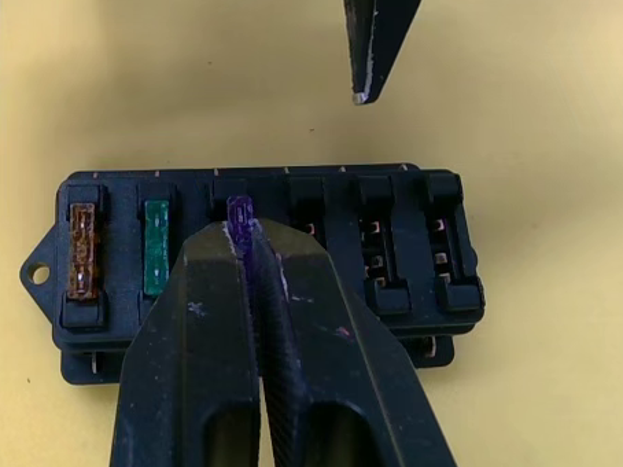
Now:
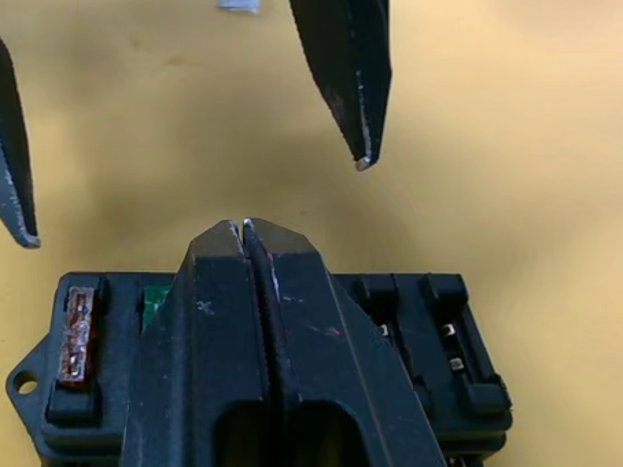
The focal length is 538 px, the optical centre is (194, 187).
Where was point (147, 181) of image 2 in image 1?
[164, 56]
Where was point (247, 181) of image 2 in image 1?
[270, 75]
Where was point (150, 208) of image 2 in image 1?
[161, 87]
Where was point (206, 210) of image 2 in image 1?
[218, 101]
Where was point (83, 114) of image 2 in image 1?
out of view
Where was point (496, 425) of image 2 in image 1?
moved
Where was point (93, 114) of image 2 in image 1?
out of view
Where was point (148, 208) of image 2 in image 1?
[159, 87]
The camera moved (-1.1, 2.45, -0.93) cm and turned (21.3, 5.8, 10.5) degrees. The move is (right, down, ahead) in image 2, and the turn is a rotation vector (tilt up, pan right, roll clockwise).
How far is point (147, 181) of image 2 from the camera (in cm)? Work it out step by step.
Same point in image 1: (164, 56)
Lens distortion: small
With the camera's turn undone = (164, 56) rotated by (-21.3, -5.8, -10.5) degrees = (105, 270)
Shift in y = 270 - 181 = 89 px
Pixels from centre = 270 - 187 = 83 px
Depth = (focal length × move down - pixels from centre × move ahead) / shift = (538 × 2.45 - 83 × (-0.93)) / 89 = (1318.1 - (-77.19)) / 89 = 1395.29 / 89 = 15.7 cm
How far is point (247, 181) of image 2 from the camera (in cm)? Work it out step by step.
Same point in image 1: (270, 75)
Lens distortion: small
With the camera's turn undone = (270, 75) rotated by (-21.3, -5.8, -10.5) degrees = (211, 270)
Shift in y = 270 - 181 = 89 px
Pixels from centre = 270 - 187 = 83 px
Depth = (focal length × move down - pixels from centre × move ahead) / shift = (538 × 2.45 - 83 × (-0.93)) / 89 = (1318.1 - (-77.19)) / 89 = 1395.29 / 89 = 15.7 cm
